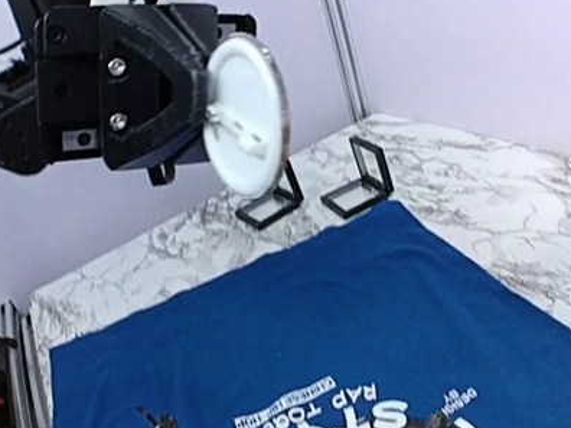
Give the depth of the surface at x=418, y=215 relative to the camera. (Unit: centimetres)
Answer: around 59 cm
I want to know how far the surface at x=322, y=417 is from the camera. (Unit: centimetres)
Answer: around 38 cm
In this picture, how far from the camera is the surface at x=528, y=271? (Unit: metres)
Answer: around 0.45 m
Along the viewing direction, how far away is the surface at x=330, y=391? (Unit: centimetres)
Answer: around 40 cm
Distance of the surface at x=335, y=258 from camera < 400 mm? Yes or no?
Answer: no
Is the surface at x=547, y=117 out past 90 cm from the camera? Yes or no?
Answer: no
